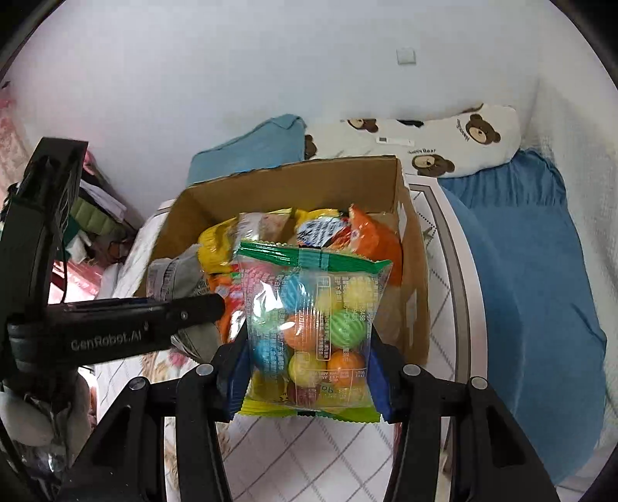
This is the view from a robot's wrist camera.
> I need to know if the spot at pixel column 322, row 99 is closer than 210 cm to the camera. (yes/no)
yes
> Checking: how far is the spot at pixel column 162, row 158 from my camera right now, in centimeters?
120.3 cm
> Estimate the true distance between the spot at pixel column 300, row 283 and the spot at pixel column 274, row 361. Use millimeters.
35 mm
